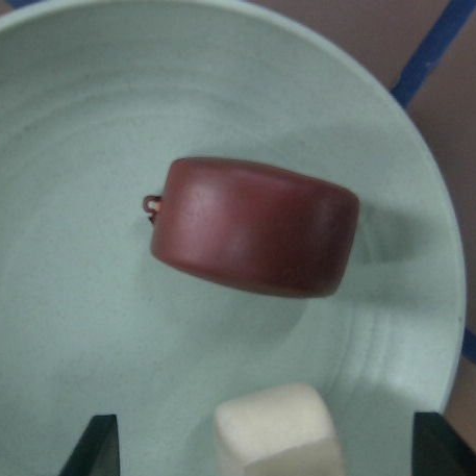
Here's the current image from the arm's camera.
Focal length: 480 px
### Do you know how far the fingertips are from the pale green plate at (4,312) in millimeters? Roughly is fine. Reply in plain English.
The straight-line distance between the gripper tips and the pale green plate at (4,312) is 90 mm.

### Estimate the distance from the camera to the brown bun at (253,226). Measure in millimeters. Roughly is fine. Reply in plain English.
Looking through the camera, the brown bun at (253,226) is about 129 mm away.

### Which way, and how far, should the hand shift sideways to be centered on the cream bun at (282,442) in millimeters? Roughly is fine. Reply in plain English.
I need to move sideways to line up with the cream bun at (282,442), and the move is 4 mm right.

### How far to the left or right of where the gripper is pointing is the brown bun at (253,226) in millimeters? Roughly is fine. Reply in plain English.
Laterally, the brown bun at (253,226) lies away from the gripper tips by 5 mm left.

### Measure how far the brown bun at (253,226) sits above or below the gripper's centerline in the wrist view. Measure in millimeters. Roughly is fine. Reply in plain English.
In the gripper's frame, the brown bun at (253,226) sits relative to its pointing line, up or down, at 67 mm up.

